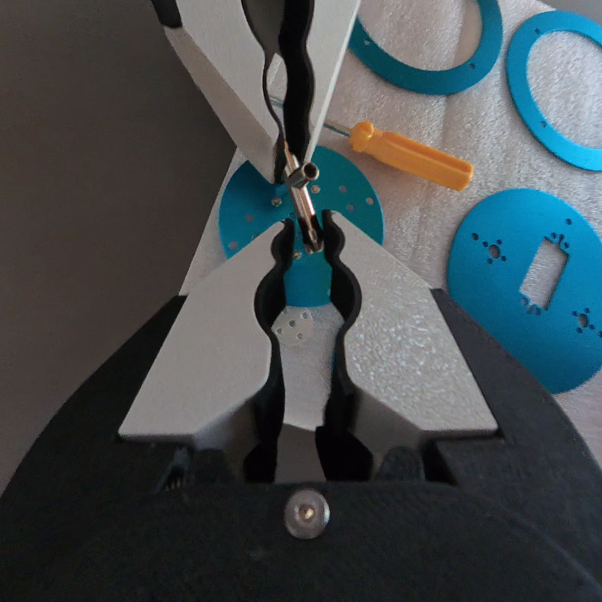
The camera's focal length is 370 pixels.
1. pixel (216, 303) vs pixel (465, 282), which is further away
pixel (465, 282)
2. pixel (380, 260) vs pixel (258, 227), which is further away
pixel (258, 227)
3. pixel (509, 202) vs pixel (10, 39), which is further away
pixel (509, 202)
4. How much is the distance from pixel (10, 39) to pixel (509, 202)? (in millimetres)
273
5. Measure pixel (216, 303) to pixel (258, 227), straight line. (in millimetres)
82
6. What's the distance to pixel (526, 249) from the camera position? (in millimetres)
214
